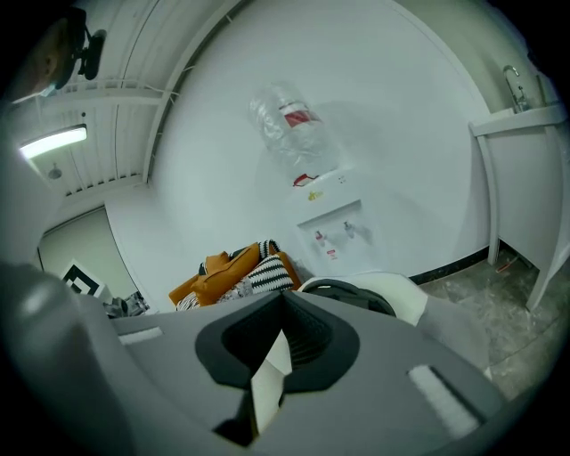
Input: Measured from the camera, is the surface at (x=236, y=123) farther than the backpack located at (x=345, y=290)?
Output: yes
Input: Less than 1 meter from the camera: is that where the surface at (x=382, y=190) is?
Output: yes
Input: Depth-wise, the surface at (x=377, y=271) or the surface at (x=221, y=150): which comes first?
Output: The nearer one is the surface at (x=377, y=271).
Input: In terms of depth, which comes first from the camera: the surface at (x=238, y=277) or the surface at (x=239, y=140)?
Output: The surface at (x=238, y=277) sits closer.
